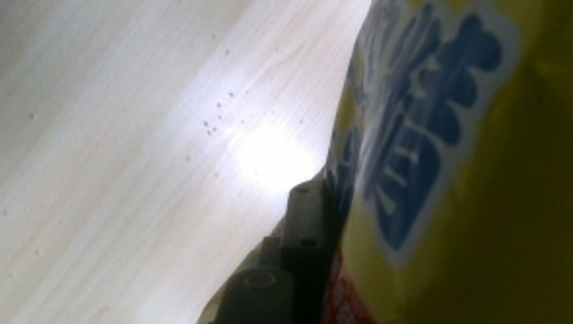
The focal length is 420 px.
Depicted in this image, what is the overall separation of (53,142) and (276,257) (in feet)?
0.502

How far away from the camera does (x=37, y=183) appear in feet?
0.681

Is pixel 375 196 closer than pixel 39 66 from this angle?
Yes

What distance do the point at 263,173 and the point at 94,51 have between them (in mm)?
205

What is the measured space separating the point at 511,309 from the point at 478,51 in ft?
0.103

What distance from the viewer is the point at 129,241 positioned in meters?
0.287

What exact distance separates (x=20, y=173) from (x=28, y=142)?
16 millimetres

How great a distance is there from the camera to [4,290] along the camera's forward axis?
229mm

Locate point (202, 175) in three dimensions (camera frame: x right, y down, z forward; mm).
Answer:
(-59, 10, 308)

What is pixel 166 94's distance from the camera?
23.8cm

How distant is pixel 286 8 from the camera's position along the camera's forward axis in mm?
276

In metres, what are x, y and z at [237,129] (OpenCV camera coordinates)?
(-0.034, -0.023, 0.309)

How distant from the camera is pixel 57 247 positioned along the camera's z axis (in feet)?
0.788

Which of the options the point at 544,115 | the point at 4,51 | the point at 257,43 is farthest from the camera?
the point at 257,43

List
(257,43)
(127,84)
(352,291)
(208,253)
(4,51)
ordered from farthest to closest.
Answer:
(208,253), (257,43), (127,84), (4,51), (352,291)

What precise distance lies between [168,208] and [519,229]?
0.910 feet

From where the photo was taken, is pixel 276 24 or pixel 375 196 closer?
pixel 375 196

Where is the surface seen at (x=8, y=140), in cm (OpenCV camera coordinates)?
(-11.5, -0.9, 18.5)

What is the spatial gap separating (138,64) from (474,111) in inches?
7.68

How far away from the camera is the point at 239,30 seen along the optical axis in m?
0.254

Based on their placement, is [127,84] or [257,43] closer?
[127,84]

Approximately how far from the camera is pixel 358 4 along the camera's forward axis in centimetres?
34.0

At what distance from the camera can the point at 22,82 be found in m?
0.177
